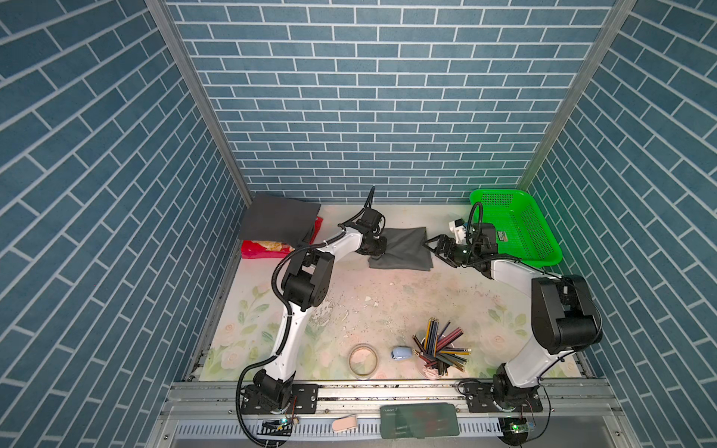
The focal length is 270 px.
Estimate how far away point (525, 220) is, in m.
1.15
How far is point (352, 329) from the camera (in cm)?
87.9
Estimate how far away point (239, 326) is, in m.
0.89
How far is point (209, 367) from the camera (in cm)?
80.7
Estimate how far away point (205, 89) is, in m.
0.88
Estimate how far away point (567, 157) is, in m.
0.94
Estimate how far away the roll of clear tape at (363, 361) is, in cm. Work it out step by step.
Real span: about 9.1 cm
Edges: (348, 361), (378, 361)
Span in the image = 378 - 348 = 30 px
Distance from the camera = focal length * real span / span in the image = 270 * 9.1 / 30 = 81.9 cm
